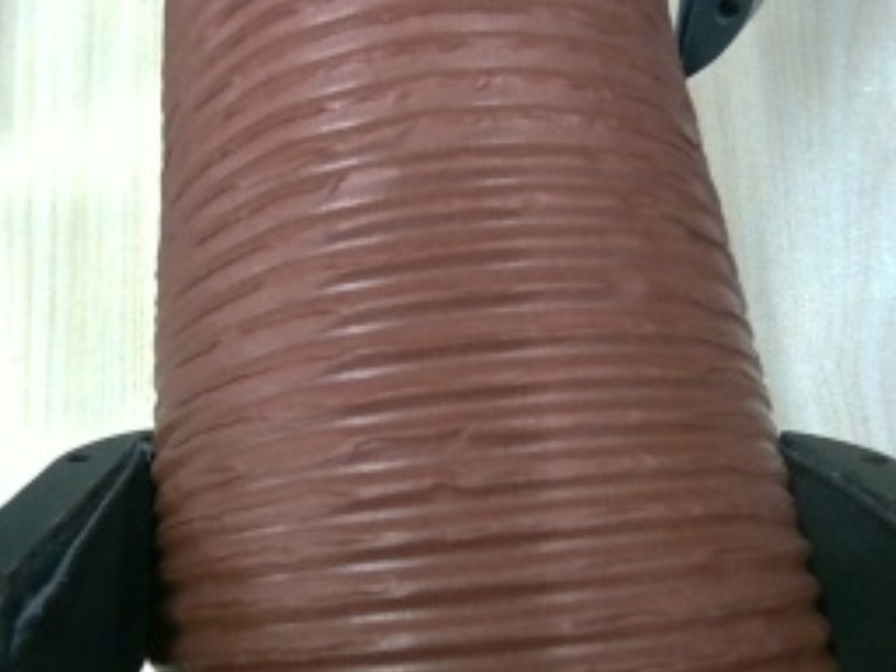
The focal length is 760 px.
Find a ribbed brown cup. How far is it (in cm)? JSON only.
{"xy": [488, 586], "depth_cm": 6.1}
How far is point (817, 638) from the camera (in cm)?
7.0
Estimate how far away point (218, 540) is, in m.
0.071
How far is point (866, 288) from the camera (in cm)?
18.3
